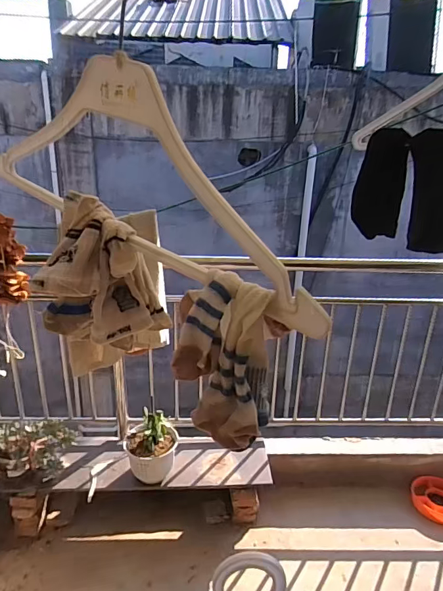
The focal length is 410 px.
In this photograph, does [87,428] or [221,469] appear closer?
[221,469]

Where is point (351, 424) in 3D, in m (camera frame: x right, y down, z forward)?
(0.684, 0.681, 2.147)

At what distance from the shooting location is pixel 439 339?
1.911m

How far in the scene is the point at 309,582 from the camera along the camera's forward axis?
176.3cm

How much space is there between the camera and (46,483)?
185.4cm

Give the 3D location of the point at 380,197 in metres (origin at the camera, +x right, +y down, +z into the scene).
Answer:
(0.228, -0.140, 0.583)

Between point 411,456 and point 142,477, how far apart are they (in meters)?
1.449

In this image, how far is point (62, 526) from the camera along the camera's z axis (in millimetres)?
1918

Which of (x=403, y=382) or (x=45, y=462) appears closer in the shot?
(x=45, y=462)

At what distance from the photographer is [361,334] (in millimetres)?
1914

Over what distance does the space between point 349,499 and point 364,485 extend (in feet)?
0.354

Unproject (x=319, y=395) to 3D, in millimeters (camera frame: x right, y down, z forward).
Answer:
(488, 501, 2036)

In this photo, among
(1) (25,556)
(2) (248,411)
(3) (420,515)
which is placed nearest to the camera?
(2) (248,411)

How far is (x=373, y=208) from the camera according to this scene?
590mm

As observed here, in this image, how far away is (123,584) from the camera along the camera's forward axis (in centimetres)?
168.5

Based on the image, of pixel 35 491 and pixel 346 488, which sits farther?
pixel 346 488

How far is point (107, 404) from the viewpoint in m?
2.098

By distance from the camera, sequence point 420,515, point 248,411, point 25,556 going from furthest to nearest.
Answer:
1. point 420,515
2. point 25,556
3. point 248,411

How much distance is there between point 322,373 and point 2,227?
5.137ft

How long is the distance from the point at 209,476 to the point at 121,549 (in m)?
0.525

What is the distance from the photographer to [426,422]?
209.0 centimetres

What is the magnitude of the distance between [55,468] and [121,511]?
1.344ft

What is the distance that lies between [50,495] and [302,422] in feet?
4.196
